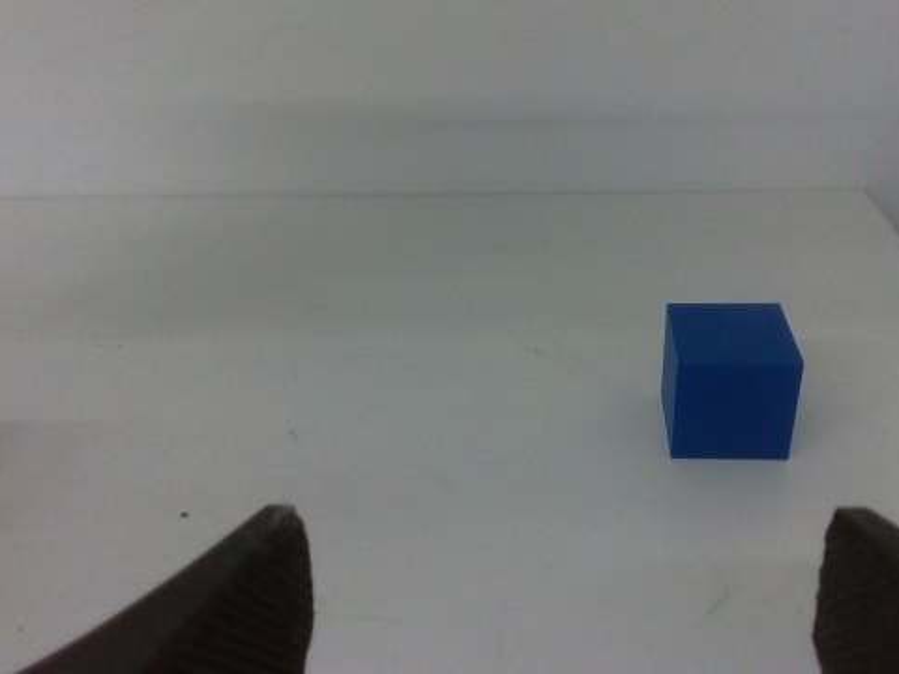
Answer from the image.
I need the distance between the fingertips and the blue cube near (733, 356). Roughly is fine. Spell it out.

Twenty-five centimetres.

